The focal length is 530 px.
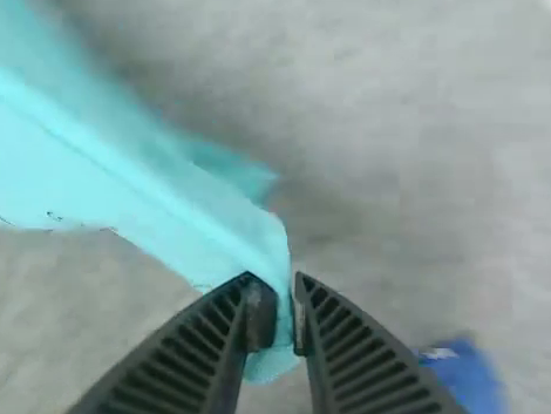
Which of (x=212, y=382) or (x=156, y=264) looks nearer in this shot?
(x=212, y=382)

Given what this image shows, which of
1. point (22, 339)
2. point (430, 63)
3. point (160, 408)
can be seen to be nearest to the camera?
point (160, 408)

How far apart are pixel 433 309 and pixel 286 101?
18.0 cm

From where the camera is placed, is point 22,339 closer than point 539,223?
Yes

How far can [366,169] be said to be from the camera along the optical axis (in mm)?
364

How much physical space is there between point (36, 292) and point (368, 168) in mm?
217

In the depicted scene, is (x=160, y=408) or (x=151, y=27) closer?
(x=160, y=408)

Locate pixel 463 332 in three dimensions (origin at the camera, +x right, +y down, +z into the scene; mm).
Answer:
(138, 92, 388)

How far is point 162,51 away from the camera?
0.320 meters

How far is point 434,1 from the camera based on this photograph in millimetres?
385

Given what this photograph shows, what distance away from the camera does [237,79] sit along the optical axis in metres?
0.335

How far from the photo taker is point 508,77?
1.329 feet

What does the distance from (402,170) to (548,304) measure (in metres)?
0.167

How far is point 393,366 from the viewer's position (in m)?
0.098

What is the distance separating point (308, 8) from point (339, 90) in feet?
0.189

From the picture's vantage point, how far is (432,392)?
0.295 feet

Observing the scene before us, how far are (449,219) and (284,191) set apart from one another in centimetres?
13.1

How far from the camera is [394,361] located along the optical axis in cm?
9.8

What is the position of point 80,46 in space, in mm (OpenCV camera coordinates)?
(-110, -91, 306)

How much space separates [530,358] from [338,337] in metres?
0.362

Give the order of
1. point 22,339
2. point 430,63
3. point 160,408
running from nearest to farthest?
point 160,408 → point 22,339 → point 430,63

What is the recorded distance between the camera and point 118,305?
0.309 meters

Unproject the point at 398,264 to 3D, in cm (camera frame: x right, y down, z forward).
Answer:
(8.6, 4.0, 37.1)
